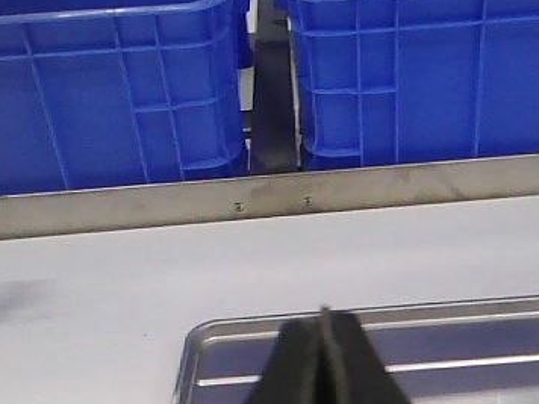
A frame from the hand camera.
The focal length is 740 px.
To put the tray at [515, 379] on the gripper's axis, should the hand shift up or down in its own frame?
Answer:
Down.
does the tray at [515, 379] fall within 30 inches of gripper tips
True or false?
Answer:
True.
